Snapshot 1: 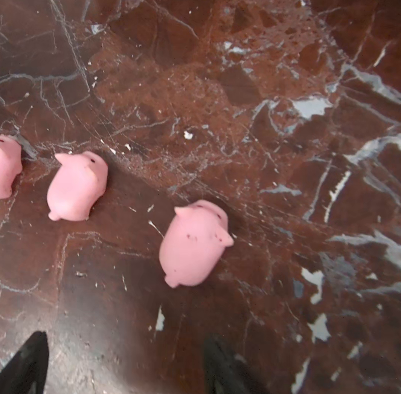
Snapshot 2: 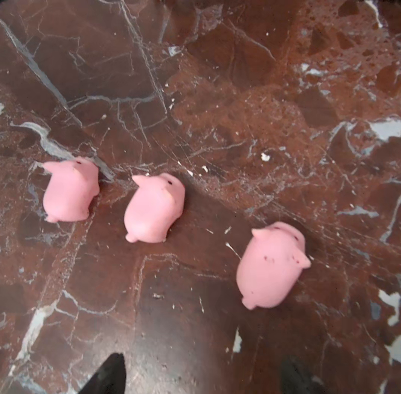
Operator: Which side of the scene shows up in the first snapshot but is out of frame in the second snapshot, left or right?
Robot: right
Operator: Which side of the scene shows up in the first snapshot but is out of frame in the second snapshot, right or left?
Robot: right
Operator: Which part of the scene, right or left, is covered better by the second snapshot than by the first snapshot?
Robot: left
